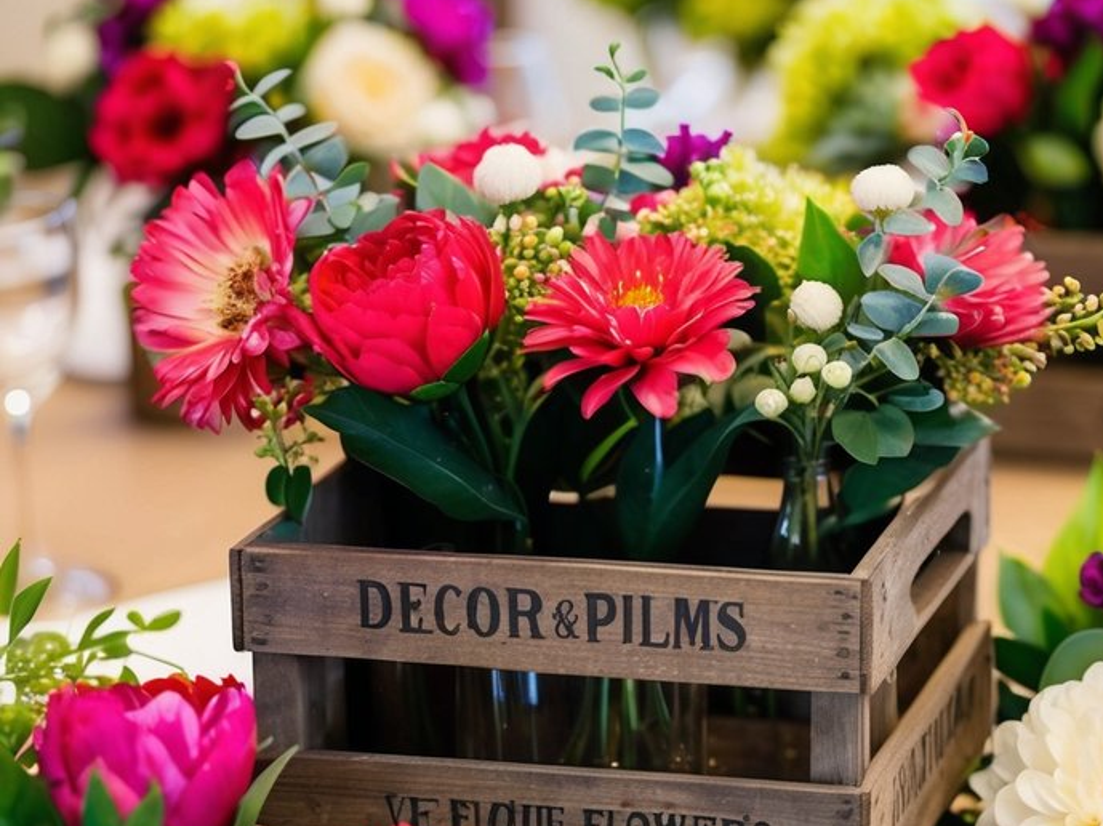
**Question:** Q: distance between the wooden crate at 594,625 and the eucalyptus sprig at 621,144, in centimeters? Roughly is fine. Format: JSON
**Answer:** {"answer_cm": 20}

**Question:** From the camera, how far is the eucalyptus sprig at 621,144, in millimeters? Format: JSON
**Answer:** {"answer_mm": 1434}

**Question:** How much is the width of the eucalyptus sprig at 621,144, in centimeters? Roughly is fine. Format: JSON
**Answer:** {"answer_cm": 3}

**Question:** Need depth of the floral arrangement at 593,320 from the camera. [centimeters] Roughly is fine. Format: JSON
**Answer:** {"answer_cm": 131}

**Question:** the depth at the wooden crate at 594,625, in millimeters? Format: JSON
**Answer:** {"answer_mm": 1345}

